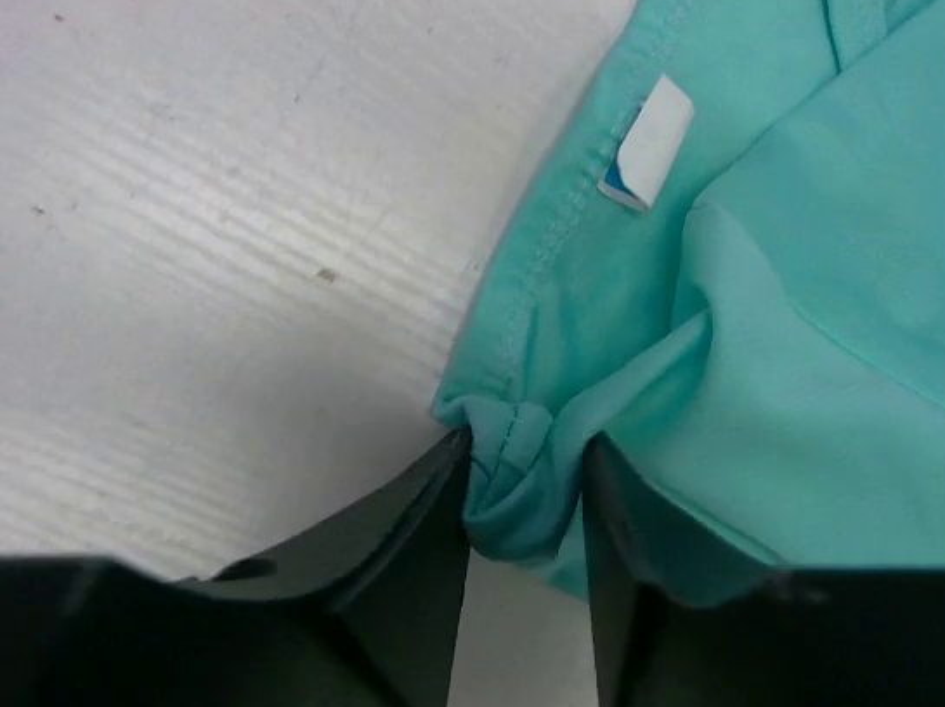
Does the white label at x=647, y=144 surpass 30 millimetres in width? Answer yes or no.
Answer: no
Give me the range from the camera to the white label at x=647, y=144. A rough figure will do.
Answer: 16 centimetres
